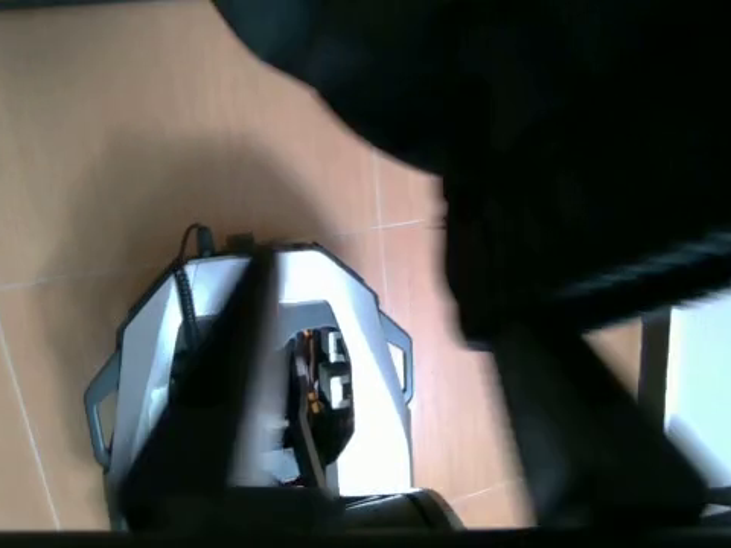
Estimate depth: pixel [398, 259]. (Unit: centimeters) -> I'd say 124.0 centimeters.
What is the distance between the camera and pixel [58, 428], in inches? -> It's roughly 40.9 inches from the lens.
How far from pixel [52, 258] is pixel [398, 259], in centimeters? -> ~76.0 centimeters
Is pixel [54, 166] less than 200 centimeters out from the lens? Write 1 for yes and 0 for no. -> 1
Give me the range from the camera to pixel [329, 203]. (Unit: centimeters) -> Approximately 115.3 centimeters.
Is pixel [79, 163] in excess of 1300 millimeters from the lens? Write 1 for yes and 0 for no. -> 0
